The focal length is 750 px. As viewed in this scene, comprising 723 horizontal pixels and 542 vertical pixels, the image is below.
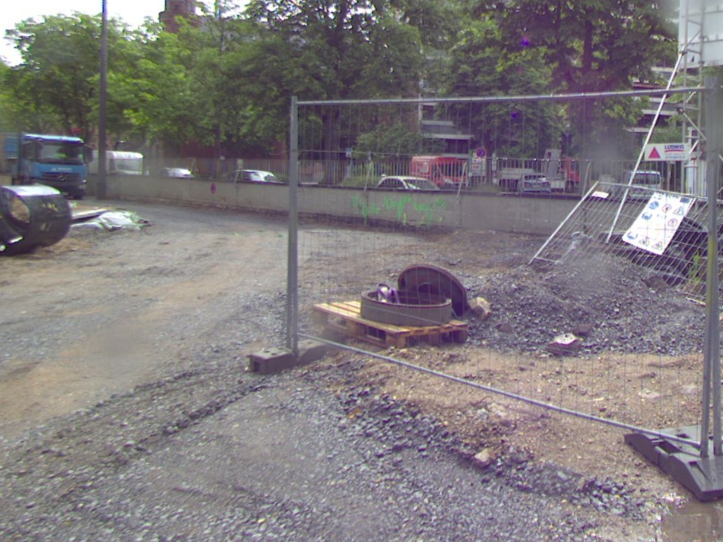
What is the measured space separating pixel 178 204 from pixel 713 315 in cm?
2735

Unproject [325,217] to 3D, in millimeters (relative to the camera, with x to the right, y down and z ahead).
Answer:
(-1030, -1620, 23712)

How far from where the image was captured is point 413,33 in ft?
86.0

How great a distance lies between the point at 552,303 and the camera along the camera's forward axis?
22.2 ft

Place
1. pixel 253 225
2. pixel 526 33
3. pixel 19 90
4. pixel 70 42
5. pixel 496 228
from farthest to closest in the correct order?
pixel 19 90 → pixel 70 42 → pixel 253 225 → pixel 526 33 → pixel 496 228

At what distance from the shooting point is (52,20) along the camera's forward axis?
5478 cm

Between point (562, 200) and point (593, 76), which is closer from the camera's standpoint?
point (562, 200)

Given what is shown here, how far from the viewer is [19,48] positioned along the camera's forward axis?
178 ft

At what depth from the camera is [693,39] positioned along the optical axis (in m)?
12.6

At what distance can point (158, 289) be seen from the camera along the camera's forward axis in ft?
33.5

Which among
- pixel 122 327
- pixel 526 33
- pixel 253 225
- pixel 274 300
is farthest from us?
pixel 253 225

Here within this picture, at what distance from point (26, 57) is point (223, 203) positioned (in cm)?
3179

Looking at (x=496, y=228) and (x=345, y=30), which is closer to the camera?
(x=496, y=228)

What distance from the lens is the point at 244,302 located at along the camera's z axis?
909cm

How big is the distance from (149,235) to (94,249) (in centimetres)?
318

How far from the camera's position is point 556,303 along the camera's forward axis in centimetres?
673

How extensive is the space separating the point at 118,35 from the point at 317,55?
30101mm

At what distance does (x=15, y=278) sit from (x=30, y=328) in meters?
3.51

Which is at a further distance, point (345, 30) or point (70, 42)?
point (70, 42)

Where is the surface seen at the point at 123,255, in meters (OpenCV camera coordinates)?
(-3.99, -0.30, 13.98)

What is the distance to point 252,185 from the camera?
27.4 m

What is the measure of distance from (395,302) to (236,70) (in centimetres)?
2412

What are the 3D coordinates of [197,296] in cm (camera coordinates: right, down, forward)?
(-190, 27, 961)
